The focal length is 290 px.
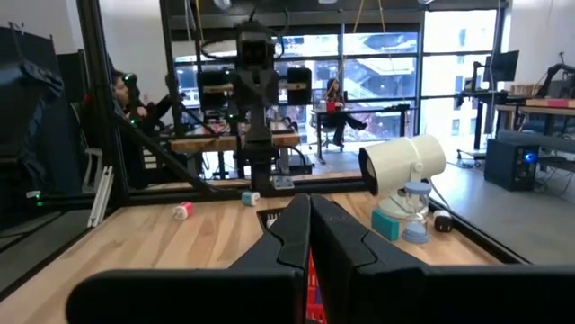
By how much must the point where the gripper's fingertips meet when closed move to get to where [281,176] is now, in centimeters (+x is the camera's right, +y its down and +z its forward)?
(-2.2, 3.1, 73.5)

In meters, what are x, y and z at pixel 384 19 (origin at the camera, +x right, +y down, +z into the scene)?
(1.427, -2.028, 4.224)

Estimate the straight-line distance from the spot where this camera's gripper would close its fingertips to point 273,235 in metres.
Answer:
0.04

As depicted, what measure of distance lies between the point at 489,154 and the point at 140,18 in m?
4.15

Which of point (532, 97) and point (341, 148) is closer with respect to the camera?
point (532, 97)

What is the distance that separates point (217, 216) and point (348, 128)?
3.96 meters

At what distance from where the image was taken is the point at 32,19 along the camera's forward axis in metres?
2.87

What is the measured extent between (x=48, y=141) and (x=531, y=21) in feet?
19.09

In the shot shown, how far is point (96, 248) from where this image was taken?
533 mm

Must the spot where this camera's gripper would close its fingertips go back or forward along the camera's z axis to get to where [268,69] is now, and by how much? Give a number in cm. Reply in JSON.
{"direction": "forward", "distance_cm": 36.1}

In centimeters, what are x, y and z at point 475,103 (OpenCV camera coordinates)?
(236.6, -68.9, 361.6)

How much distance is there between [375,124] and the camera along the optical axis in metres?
4.46

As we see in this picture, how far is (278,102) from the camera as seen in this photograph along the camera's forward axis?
48.5 centimetres

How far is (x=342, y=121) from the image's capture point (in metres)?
4.24

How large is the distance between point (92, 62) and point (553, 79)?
4.11 meters

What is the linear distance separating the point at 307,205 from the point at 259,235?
0.49 m

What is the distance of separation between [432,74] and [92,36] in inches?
184.86

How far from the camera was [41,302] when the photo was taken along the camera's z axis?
39.5 centimetres

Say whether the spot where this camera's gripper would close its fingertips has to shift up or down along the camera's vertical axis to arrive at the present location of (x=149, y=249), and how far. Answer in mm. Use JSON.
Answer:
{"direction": "down", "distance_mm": 143}

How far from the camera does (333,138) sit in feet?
14.01

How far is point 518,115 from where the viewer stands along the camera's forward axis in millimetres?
3158

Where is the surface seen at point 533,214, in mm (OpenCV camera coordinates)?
(2000, 446, 2342)

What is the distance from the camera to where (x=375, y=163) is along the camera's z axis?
0.58 meters

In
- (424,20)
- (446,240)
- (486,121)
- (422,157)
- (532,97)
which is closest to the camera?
(446,240)

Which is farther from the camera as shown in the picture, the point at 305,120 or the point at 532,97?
the point at 305,120

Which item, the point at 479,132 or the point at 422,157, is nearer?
the point at 422,157

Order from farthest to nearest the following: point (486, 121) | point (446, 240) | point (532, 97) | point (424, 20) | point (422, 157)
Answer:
point (424, 20) > point (486, 121) > point (532, 97) > point (422, 157) > point (446, 240)
